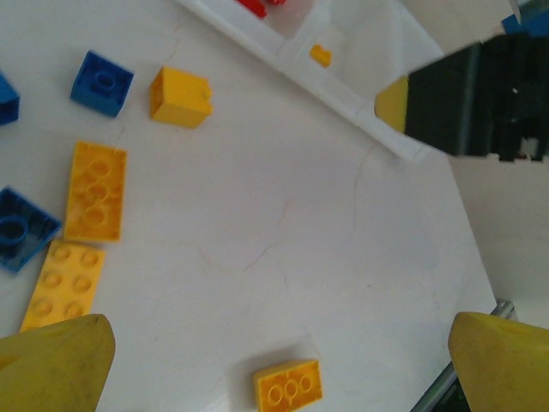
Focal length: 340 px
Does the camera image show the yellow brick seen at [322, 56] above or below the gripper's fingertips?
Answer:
In the camera image, the yellow brick seen at [322, 56] is above the gripper's fingertips.
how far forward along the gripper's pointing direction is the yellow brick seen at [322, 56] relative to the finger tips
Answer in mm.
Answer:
That'd be 351 millimetres.
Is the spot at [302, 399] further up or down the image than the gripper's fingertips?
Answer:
The spot at [302, 399] is further down in the image.
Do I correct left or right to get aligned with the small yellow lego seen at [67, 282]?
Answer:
Left, that's it.
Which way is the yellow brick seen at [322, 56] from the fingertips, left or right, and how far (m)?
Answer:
Best guess: 0.051 metres to the right.
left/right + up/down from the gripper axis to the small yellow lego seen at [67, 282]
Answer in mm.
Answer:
Go 128 millimetres to the left and 58 millimetres down.
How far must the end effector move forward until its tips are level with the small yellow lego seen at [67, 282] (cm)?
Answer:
Close to 9.2 centimetres.
